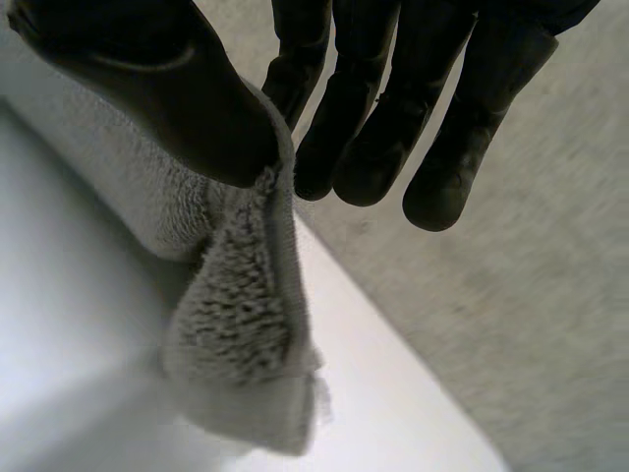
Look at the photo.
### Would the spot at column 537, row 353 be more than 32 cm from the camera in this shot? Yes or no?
yes

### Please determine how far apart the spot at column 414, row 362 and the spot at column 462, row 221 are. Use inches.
9.3 in

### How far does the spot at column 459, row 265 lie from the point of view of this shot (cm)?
60.2 cm

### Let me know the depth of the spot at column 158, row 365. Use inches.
11.0 in

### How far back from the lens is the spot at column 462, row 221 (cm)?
59.3 cm

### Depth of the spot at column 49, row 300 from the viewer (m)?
0.256 m

